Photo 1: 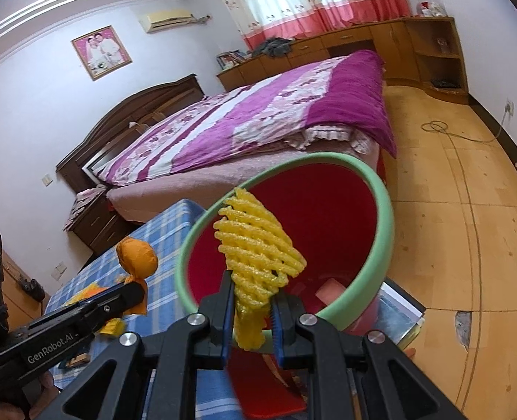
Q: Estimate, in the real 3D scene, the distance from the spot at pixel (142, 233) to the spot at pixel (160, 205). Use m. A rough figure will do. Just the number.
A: 0.72
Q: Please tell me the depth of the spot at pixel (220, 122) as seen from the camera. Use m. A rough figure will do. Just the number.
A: 1.18
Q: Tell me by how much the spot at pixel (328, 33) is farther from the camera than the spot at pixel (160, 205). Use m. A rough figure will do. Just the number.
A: 0.85
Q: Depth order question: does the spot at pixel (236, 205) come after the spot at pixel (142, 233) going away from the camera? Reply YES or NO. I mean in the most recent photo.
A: NO.
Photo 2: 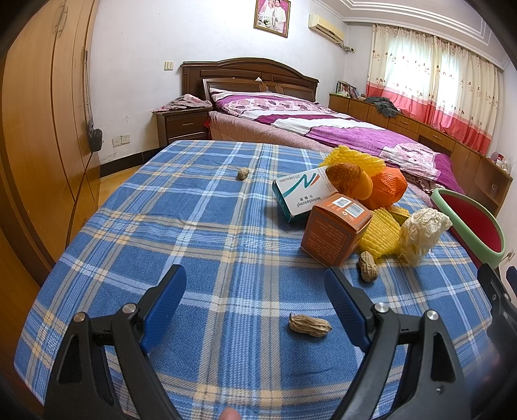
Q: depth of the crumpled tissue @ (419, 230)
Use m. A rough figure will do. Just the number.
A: 0.14
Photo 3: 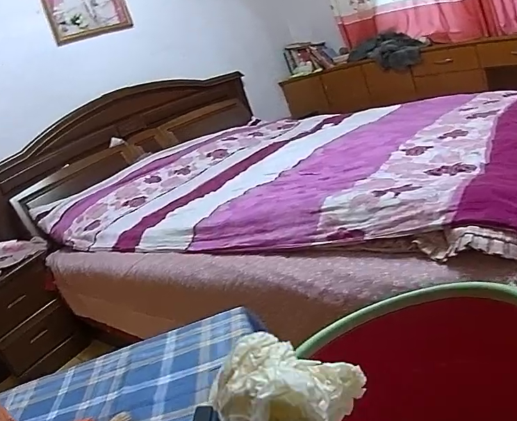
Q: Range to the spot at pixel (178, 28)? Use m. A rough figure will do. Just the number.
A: 2.85
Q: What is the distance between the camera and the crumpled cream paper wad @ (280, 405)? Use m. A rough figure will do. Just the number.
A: 0.09
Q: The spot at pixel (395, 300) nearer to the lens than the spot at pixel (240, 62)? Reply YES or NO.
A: YES.
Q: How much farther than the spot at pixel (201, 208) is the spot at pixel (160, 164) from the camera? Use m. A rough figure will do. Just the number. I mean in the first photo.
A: 0.63
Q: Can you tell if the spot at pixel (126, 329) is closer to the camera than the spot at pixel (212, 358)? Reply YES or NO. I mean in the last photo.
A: NO.
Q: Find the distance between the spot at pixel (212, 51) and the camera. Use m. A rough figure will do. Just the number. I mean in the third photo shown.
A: 3.07
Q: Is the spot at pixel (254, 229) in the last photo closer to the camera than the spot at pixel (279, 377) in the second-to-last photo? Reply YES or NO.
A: NO.
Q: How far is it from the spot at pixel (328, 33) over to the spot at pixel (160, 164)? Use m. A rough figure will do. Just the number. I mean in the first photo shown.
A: 2.41
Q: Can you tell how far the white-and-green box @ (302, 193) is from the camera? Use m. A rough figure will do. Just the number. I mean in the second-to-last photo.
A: 0.21
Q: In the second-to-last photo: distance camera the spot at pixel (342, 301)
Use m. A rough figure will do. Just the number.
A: 0.08
